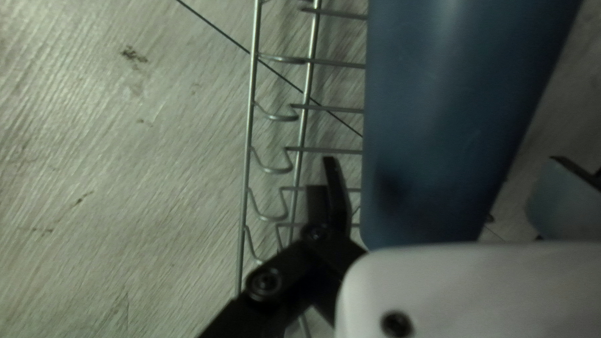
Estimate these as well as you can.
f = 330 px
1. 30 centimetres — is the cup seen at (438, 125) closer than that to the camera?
Yes
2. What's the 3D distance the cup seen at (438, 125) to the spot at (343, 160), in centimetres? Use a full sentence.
The real-world distance between the cup seen at (438, 125) and the spot at (343, 160) is approximately 10.6 centimetres.
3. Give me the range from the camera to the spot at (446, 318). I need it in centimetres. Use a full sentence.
The estimated depth of the spot at (446, 318) from the camera is 6.7 centimetres.
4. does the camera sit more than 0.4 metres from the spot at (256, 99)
No
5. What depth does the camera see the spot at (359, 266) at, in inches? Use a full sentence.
The depth of the spot at (359, 266) is 3.1 inches.
